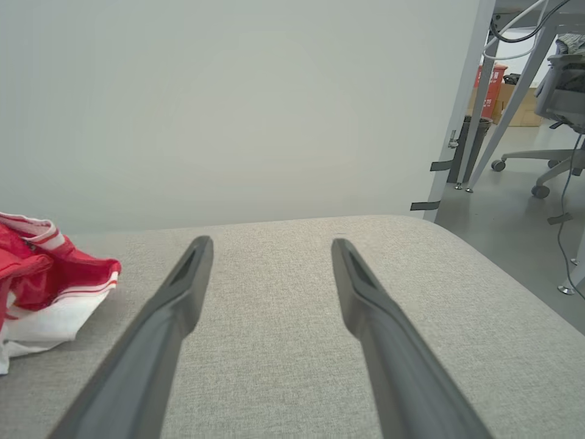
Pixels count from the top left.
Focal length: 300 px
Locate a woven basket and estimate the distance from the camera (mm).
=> No woven basket in this image.
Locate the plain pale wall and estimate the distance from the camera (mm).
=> column 177, row 104, 499 millimetres
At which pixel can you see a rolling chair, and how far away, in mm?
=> column 573, row 122, 1346 millimetres
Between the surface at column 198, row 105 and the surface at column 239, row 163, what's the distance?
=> Around 125 millimetres.
